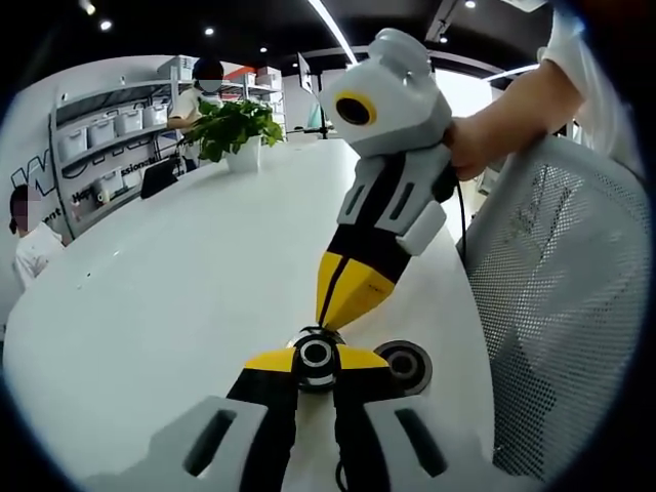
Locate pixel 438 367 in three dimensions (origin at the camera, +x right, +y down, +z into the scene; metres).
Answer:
(0.081, 0.084, 0.122)

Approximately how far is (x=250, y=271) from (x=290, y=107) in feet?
19.334

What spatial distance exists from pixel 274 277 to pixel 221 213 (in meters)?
0.246

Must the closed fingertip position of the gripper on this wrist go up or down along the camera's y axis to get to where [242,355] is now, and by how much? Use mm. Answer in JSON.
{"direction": "down", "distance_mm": 22}

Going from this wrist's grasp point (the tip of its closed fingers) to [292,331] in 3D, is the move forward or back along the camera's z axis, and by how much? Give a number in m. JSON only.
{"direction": "forward", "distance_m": 0.046}

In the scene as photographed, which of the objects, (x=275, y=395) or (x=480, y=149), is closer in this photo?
(x=275, y=395)

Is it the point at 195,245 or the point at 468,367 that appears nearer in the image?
the point at 468,367

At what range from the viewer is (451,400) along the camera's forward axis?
0.322 ft

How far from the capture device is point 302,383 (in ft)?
0.357

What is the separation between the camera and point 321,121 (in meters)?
1.891

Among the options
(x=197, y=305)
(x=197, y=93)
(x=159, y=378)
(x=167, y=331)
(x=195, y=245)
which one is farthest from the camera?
(x=197, y=93)

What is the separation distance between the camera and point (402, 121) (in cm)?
10.3

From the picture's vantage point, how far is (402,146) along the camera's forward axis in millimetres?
122

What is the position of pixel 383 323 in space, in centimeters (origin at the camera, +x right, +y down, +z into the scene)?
(4.8, 6.0, 16.2)

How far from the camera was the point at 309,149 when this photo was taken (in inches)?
43.94

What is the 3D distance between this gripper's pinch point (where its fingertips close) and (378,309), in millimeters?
74

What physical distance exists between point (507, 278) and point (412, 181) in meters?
0.151

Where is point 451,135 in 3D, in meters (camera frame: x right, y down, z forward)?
(0.093, -0.083, 0.122)

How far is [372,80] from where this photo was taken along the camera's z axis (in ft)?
0.297

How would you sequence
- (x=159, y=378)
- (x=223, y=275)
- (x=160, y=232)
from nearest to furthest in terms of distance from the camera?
(x=159, y=378), (x=223, y=275), (x=160, y=232)

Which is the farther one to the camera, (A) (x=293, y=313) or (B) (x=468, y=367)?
(A) (x=293, y=313)

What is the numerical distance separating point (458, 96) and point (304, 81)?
15.298 feet

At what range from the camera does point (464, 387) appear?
0.103 m

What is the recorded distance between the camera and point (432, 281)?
197mm

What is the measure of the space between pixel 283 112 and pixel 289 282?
201.50 inches

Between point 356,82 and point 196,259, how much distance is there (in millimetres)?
271

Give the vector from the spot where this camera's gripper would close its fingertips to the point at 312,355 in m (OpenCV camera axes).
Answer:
(-0.011, 0.007, 0.007)
